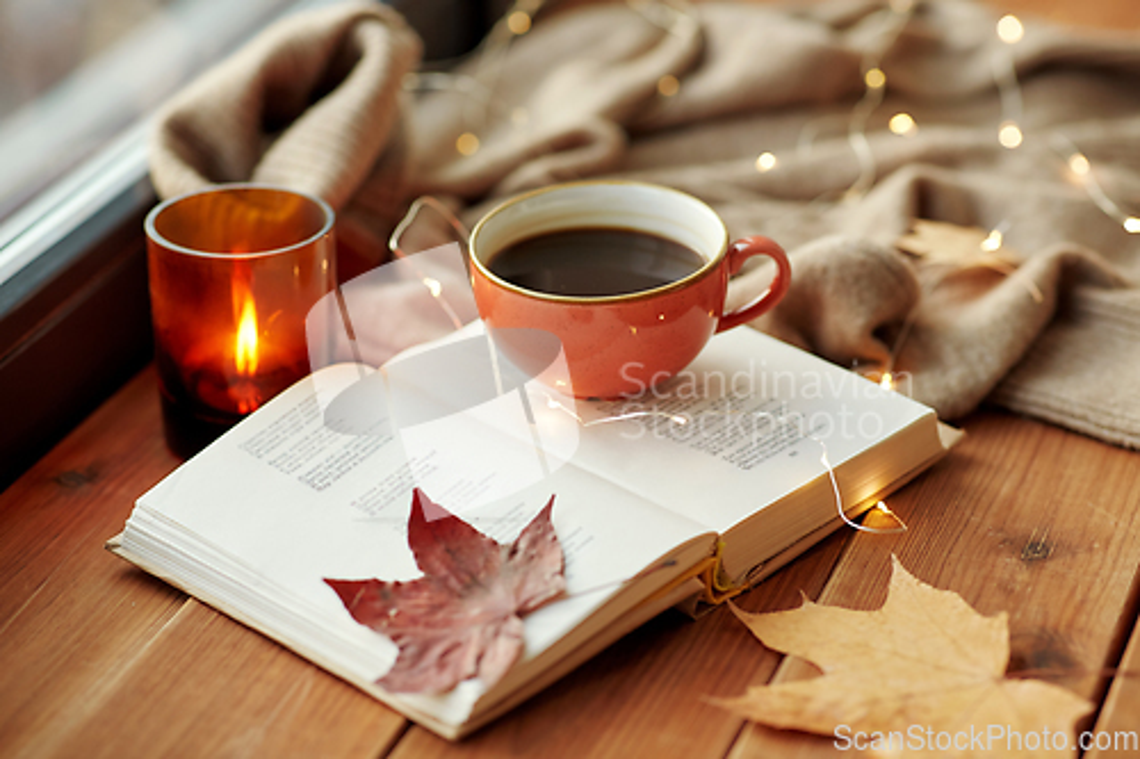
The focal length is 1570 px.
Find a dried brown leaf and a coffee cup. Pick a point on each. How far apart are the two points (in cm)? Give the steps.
Dried brown leaf: at (906, 673), depth ≈ 50.7 cm
Coffee cup: at (609, 283), depth ≈ 59.0 cm
Gap in the image plane ≈ 16.0 cm
Depth gap = 59.0 − 50.7 = 8.3 cm
Distance = √(gap in the image plane² + depth gap²) = √(16.0² + 8.3²) = 18.0 cm
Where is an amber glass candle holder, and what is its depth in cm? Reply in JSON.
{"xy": [233, 302], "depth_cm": 58.6}
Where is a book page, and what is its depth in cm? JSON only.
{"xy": [363, 516], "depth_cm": 53.9}
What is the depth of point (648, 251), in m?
0.61
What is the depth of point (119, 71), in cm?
76.3
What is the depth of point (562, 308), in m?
0.56
